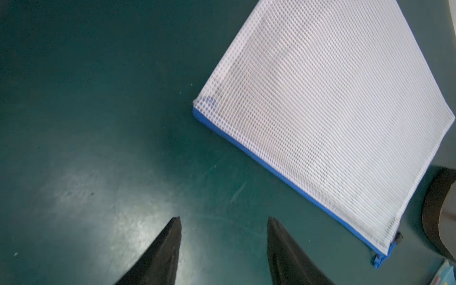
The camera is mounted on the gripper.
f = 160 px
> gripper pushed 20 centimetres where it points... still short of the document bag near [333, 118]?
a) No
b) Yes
a) No
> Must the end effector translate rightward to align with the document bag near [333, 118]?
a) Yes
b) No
a) Yes
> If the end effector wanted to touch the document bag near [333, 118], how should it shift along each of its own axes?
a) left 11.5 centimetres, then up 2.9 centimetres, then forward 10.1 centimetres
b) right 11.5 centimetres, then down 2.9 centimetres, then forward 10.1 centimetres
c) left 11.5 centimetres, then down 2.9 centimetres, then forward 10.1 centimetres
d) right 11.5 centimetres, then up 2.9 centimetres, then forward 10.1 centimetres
d) right 11.5 centimetres, then up 2.9 centimetres, then forward 10.1 centimetres
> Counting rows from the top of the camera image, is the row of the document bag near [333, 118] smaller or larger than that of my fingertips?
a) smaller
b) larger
a) smaller
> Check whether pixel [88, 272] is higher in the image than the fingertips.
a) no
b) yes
a) no
